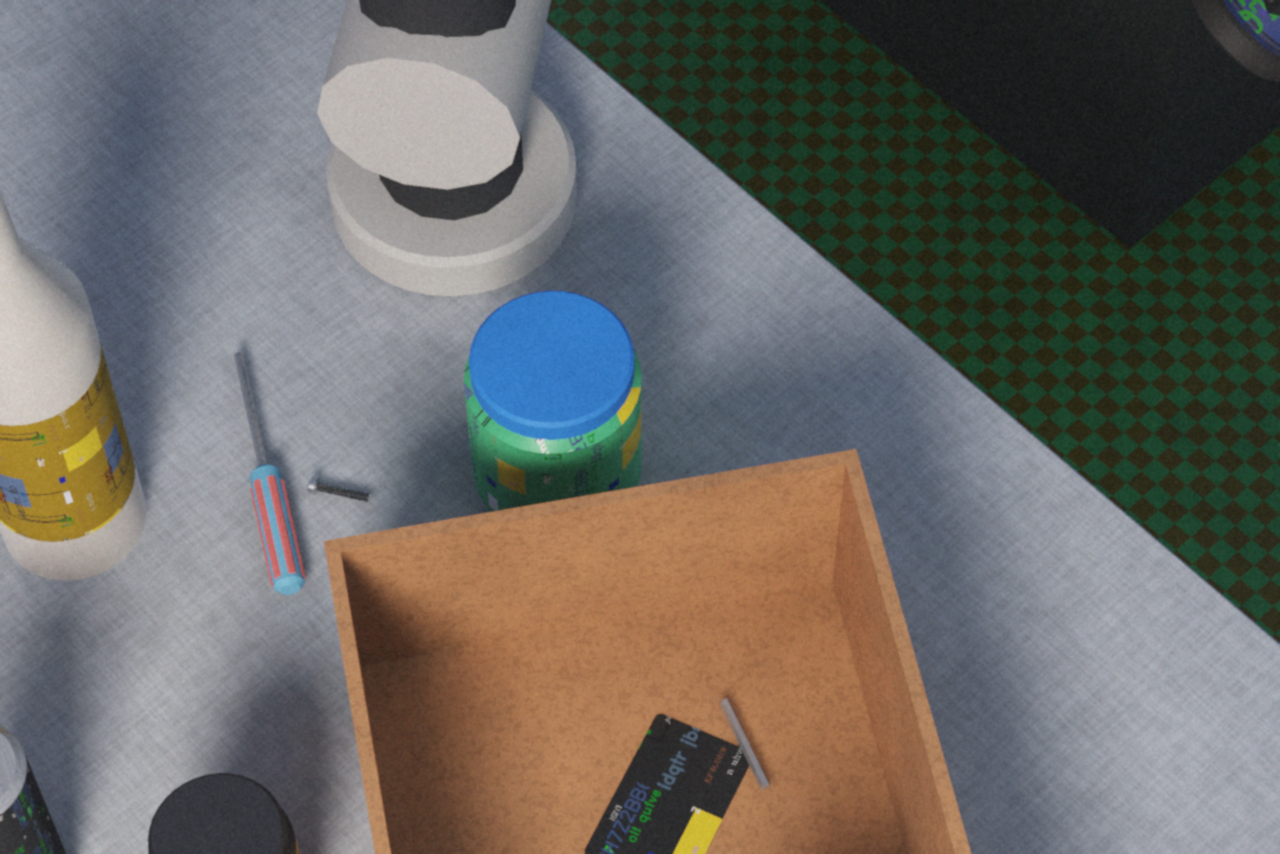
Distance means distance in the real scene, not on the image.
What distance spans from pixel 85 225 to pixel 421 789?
0.404 m

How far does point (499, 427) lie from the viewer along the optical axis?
4.689 feet

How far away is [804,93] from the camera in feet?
8.901

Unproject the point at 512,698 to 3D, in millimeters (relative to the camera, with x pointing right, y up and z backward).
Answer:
(-64, -137, -1449)

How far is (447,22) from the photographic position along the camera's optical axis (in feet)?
4.695

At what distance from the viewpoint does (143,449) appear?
1532 millimetres

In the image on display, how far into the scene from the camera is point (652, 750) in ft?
4.699

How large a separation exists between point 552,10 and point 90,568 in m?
1.384

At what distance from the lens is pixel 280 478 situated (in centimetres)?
150.8

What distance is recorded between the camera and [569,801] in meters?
1.418

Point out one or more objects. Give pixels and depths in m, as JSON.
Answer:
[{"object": "screwdriver", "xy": [271, 506], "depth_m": 1.493}]

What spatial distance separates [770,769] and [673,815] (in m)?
0.055

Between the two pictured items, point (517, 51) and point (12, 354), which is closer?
point (12, 354)

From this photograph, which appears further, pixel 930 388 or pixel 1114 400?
pixel 1114 400

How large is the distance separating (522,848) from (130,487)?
0.904ft

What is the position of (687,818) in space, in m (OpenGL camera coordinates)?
(0.023, -0.193, -1.412)

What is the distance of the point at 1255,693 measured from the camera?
57.20 inches

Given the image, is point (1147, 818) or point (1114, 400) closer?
point (1147, 818)
